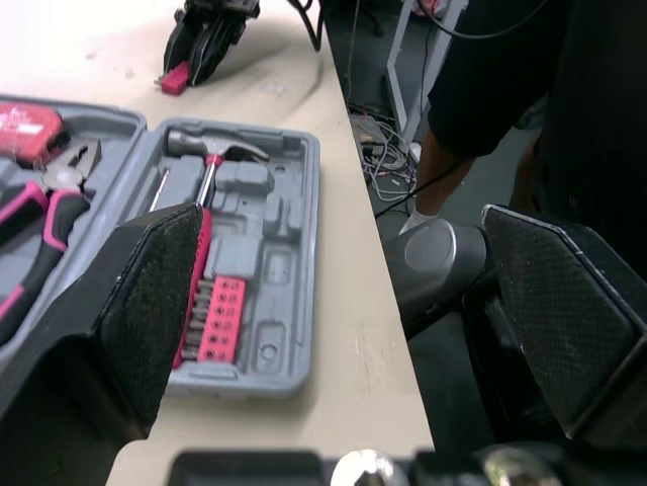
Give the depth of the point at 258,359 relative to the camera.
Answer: approximately 19.7 cm
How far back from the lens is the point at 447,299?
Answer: approximately 42.9 cm
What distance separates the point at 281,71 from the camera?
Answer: approximately 42.0 cm
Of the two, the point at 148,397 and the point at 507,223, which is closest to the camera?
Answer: the point at 148,397
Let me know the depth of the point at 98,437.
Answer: approximately 6.1 cm
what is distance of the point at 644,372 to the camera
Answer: approximately 5.6 cm
